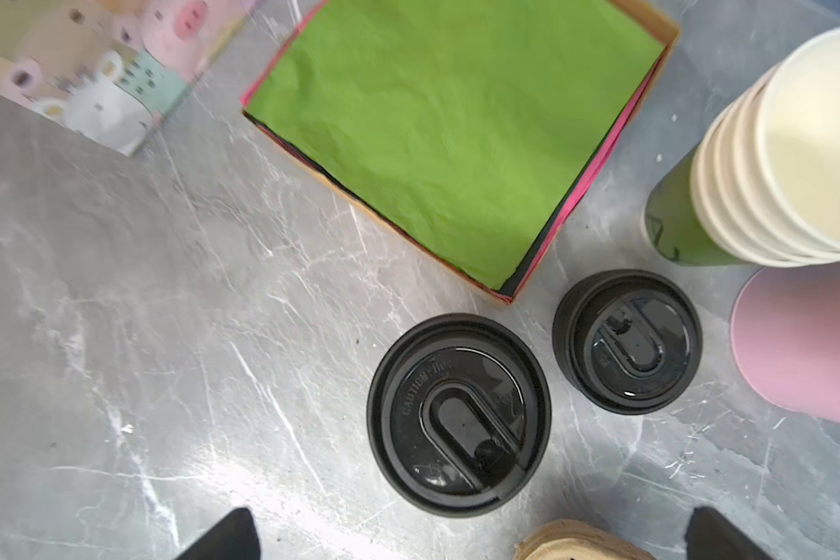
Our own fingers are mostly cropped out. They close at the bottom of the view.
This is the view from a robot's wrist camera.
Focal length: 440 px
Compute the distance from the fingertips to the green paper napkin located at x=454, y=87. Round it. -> About 26 centimeters
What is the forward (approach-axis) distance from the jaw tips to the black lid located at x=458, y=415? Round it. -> About 9 centimeters
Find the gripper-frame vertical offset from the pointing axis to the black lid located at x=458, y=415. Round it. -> 5 centimeters down
